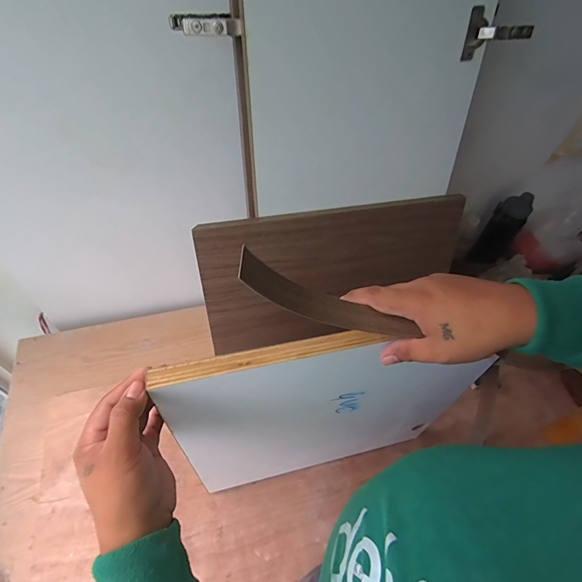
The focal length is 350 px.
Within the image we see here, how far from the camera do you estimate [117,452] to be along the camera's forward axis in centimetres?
27.5

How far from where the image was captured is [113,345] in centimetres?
86.1

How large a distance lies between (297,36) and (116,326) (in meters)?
0.739

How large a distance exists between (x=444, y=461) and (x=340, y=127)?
0.557 m

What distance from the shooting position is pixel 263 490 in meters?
0.677

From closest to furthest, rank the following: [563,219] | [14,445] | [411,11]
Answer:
[411,11]
[14,445]
[563,219]

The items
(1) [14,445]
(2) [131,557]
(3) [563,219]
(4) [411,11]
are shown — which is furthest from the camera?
(3) [563,219]

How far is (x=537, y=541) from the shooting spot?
0.204 metres

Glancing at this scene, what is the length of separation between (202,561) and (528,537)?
59.2cm

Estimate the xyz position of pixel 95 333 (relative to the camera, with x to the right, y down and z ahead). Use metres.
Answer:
(-0.482, 0.105, 0.870)

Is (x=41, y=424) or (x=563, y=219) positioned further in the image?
(x=563, y=219)

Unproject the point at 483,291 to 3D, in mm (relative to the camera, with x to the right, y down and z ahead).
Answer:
(164, 1, 300)

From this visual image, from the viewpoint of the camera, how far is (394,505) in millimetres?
305

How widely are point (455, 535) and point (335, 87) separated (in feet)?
2.037

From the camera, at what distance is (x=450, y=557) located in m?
0.220

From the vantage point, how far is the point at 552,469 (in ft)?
0.828

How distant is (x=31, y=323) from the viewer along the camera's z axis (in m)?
0.942

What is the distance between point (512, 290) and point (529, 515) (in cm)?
16.7

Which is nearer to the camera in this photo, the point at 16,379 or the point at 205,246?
the point at 205,246

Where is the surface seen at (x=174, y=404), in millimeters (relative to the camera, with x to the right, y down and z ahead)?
(-112, 110, 340)

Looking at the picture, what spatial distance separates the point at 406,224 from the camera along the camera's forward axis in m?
0.600

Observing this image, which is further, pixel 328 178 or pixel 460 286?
pixel 328 178

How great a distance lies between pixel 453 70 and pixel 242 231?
1.261ft
